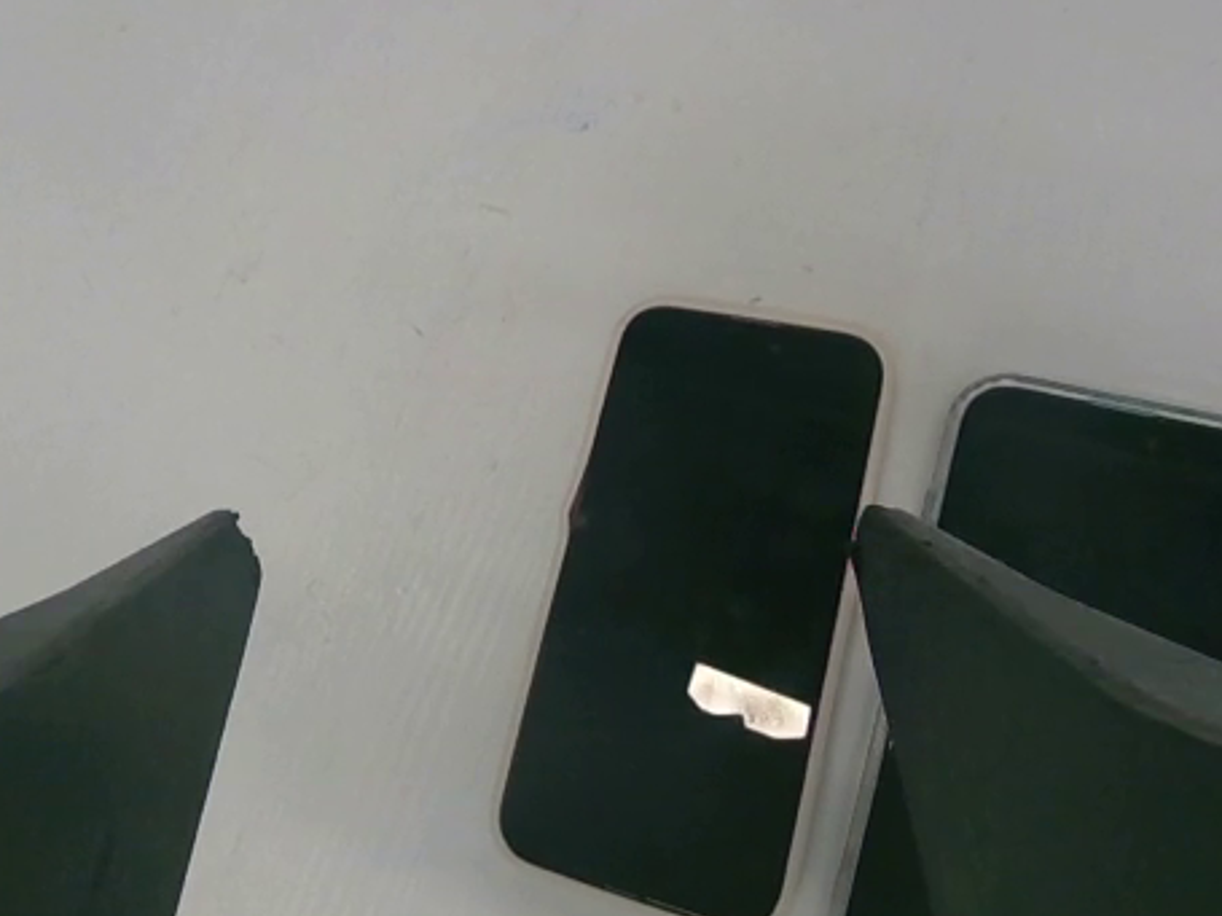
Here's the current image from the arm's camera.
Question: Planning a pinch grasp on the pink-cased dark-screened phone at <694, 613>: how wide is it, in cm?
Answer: ~6.9cm.

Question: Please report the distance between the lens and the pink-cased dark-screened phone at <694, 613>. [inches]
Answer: ~10.1in.

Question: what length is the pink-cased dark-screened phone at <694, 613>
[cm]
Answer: ~14.5cm.

